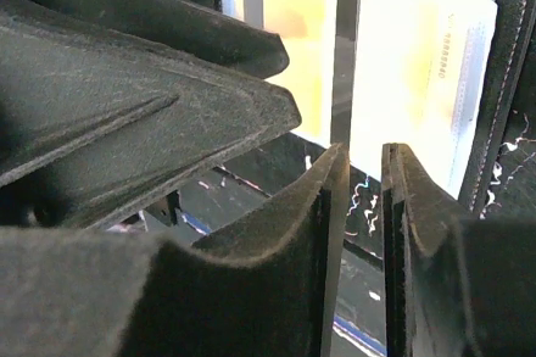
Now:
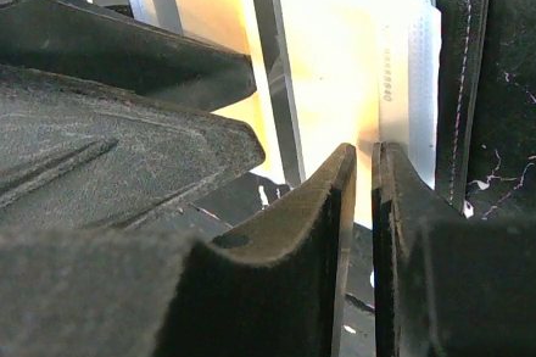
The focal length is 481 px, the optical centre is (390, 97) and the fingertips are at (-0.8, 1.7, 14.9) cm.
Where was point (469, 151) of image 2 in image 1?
[506, 122]
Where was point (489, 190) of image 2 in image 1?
[516, 151]
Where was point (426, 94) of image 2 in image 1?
[475, 73]
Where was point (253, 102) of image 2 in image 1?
[315, 73]
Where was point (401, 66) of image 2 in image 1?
[458, 48]
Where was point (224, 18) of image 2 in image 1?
out of view
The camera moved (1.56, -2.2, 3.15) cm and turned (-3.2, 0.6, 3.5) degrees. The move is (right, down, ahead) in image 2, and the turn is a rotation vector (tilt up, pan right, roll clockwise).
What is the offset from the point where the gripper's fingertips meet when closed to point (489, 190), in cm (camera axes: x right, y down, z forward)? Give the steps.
Same point in image 1: (516, 151)
Lens distortion: small
Corrected for the turn = (516, 151) rotated by (3.2, -0.6, -3.5) degrees = (512, 116)
Parallax in y = 116 - 190 = -74 px
Pixels from centre = 116 - 97 = 19 px
Depth = (focal length · move down - pixels from centre · move ahead) / parallax = (481 · (-2.2) - 19 · 3.15) / (-74) = (-1058.2 - 59.85) / (-74) = -1118.05 / (-74) = 15.1 cm
Right of the camera = (x - centre x) · depth / focal length = (489 - 390) · 15.1 / 481 = 3.1 cm
Down from the camera = (y - centre y) · depth / focal length = (190 - 97) · 15.1 / 481 = 2.9 cm
From the fingertips = (right, down, depth) - fingertips = (3.1, 2.9, 15.1) - (-0.8, 1.7, 14.9) = (3.9, 1.2, 0.2) cm
Between the fingers? maybe
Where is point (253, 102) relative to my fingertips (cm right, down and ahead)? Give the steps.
Same point in image 1: (315, 73)
Lens distortion: small
Corrected for the turn = (315, 73) rotated by (3.2, -0.6, -3.5) degrees = (307, 51)
Parallax in x = 307 - 253 = 54 px
Pixels from centre = 307 - 390 = -83 px
Depth = (focal length · move right - pixels from centre · move ahead) / parallax = (481 · 1.56 - (-83) · 3.15) / 54 = (750.36 - (-261.45)) / 54 = 1011.81 / 54 = 18.7 cm
Right of the camera = (x - centre x) · depth / focal length = (253 - 390) · 18.7 / 481 = -5.3 cm
Down from the camera = (y - centre y) · depth / focal length = (102 - 97) · 18.7 / 481 = 0.2 cm
From the fingertips = (right, down, depth) - fingertips = (-5.3, 0.2, 18.7) - (-0.8, 1.7, 14.9) = (-4.5, -1.5, 3.8) cm
Between the fingers? no
